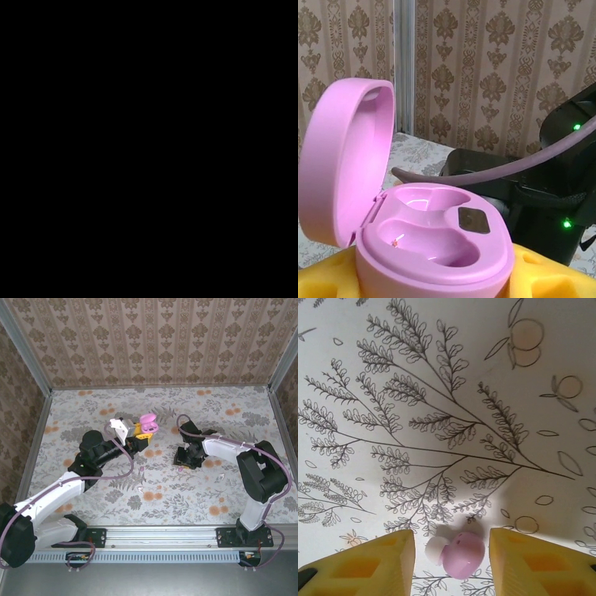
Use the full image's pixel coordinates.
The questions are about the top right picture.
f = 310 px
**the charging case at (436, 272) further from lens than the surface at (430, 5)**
No.

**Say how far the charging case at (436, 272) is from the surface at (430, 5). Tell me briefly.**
The estimated distance from the surface at (430, 5) to the charging case at (436, 272) is 0.796 m.

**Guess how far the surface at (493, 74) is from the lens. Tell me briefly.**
The depth of the surface at (493, 74) is 0.746 m.

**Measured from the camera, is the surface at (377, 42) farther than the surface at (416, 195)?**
Yes.

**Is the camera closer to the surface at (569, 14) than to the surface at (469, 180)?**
No.

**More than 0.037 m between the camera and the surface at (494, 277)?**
Yes.

